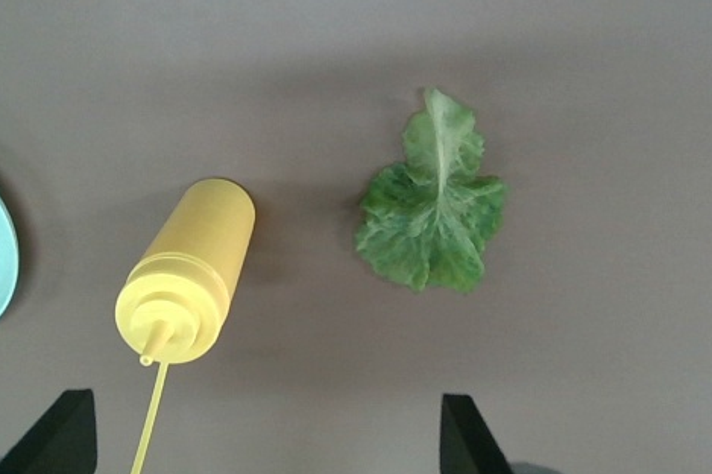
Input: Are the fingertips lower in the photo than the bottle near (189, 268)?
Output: yes
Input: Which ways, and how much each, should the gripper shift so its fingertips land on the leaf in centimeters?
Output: 10.7 right / 1.4 up / 30.3 forward
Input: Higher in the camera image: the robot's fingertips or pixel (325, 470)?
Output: the robot's fingertips
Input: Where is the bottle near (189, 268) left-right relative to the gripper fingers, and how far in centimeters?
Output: 6.0 left
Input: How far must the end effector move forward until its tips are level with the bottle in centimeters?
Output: 18.0
